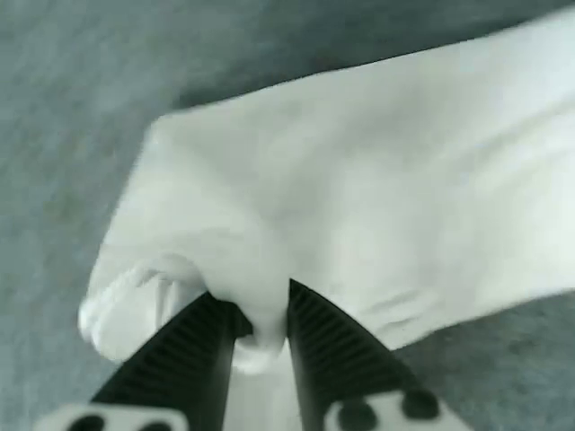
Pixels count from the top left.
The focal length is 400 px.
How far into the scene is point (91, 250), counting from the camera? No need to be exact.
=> 20 cm
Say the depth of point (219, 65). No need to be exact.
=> 18 cm
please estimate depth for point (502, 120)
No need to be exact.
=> 16 cm
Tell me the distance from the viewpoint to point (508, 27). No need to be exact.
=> 17 cm
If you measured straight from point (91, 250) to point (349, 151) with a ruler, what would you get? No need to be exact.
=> 13 cm
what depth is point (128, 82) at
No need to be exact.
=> 18 cm
